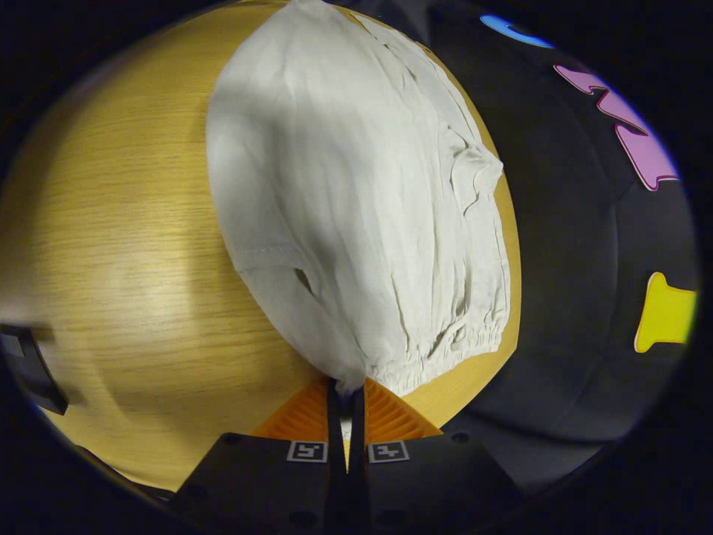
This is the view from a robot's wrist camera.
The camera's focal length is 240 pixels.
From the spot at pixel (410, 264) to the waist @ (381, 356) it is 0.072 metres.
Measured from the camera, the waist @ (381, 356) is 0.142 metres away.
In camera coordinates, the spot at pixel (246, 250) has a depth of 0.095 metres.
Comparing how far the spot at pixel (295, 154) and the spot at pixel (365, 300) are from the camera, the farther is the spot at pixel (365, 300).
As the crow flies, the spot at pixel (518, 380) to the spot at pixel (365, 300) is 0.503 metres.
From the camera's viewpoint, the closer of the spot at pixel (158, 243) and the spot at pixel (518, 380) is the spot at pixel (158, 243).
